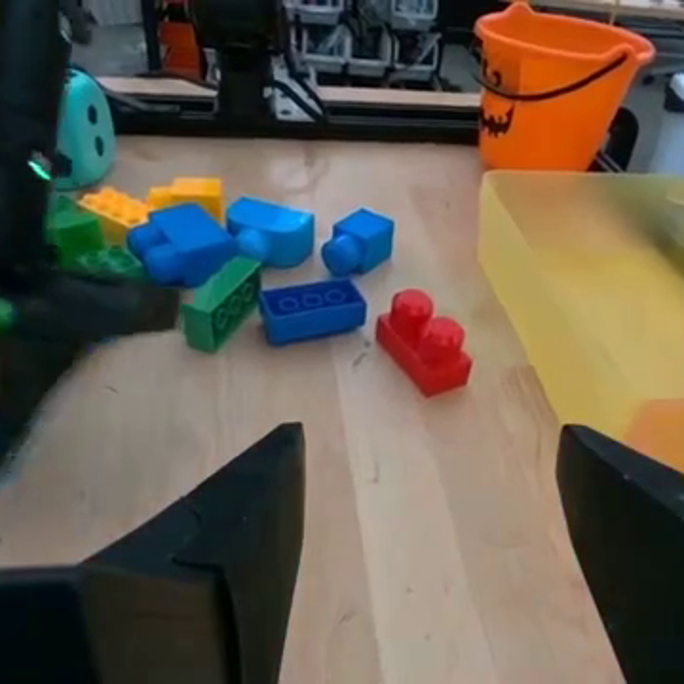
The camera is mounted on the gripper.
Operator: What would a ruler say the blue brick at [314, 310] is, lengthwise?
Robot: 2.6 in.
